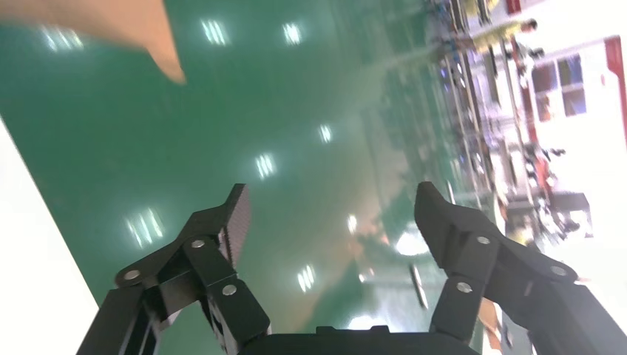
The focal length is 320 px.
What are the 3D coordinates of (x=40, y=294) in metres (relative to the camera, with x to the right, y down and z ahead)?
(-0.249, 0.103, 0.289)

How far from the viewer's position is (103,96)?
1.169ft

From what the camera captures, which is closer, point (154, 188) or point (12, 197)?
point (12, 197)

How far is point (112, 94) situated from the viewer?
1.199ft

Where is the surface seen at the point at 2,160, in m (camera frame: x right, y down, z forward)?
(-0.267, -0.017, 0.273)

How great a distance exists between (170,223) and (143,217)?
0.123 feet

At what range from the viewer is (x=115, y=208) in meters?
0.354

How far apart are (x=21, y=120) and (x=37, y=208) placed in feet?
0.266

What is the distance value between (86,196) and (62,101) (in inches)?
3.83

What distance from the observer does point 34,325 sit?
0.930 feet

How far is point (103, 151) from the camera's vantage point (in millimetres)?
352

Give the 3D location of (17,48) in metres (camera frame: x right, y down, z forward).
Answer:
(-0.274, -0.122, 0.294)

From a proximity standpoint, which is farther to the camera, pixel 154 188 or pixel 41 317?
pixel 154 188

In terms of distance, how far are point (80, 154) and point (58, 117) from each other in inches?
1.58

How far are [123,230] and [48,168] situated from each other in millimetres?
94

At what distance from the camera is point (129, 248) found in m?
0.359

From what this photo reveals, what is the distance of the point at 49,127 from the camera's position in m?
0.307

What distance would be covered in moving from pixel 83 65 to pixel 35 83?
0.052m

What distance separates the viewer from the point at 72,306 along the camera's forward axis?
309 mm

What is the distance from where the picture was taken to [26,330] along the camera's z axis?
0.278m
